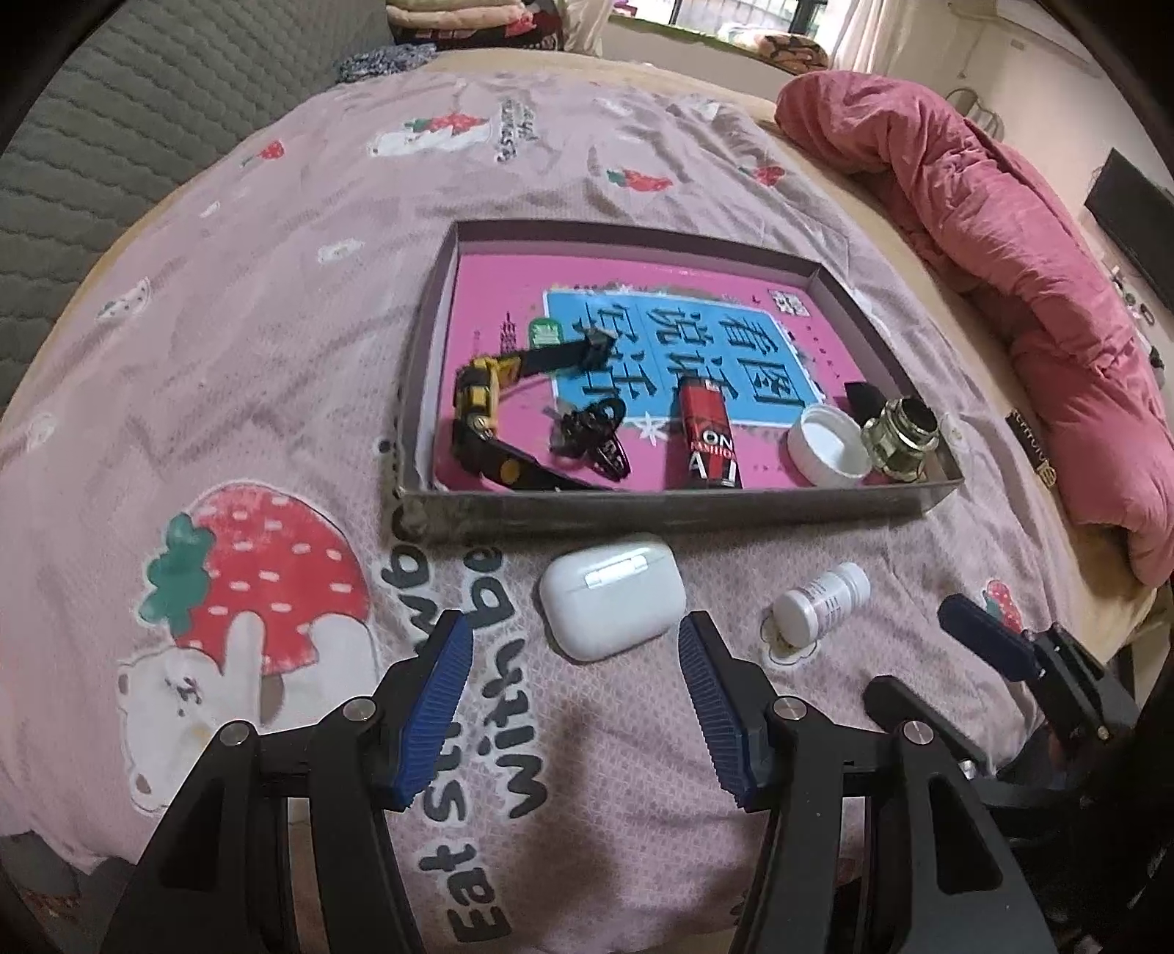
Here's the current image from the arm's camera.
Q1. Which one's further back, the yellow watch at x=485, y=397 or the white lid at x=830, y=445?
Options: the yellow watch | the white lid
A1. the white lid

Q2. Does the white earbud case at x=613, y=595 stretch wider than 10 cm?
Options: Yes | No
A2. No

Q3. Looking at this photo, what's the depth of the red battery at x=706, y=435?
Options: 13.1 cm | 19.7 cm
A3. 19.7 cm

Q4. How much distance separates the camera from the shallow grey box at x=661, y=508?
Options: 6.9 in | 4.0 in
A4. 6.9 in

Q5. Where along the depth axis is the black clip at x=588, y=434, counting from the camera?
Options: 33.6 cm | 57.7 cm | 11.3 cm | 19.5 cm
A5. 19.5 cm

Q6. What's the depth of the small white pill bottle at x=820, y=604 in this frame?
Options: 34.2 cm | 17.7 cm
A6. 17.7 cm

